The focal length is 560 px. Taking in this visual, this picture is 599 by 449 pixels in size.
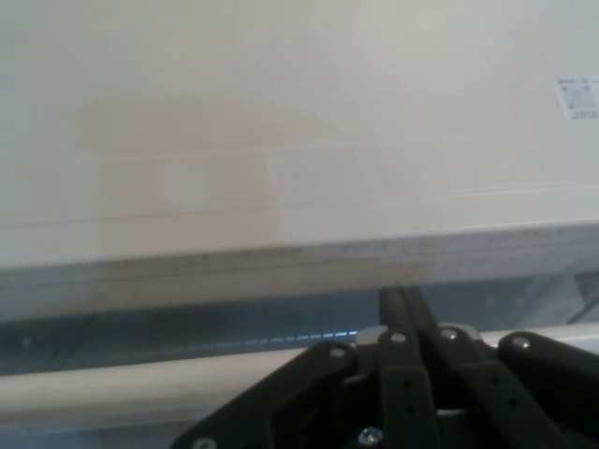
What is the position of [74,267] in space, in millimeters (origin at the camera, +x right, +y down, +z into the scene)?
(-92, 18, 232)

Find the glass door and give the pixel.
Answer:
[187, 328]

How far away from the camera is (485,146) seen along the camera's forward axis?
0.872 feet

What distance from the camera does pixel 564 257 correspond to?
10.53 inches

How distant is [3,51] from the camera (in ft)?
0.927

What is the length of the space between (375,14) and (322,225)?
13.5 cm

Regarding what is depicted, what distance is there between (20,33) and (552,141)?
0.268m

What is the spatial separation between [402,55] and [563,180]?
3.94 inches

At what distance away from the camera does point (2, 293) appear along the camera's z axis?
0.240 metres

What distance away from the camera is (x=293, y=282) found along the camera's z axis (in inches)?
10.27

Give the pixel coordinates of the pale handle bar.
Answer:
(139, 383)

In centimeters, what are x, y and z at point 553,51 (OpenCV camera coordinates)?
(13.3, -9.0, 30.0)

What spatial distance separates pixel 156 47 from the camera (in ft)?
0.941

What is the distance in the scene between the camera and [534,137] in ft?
0.886

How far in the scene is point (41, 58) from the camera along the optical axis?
0.281 m

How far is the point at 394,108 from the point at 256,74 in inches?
2.75
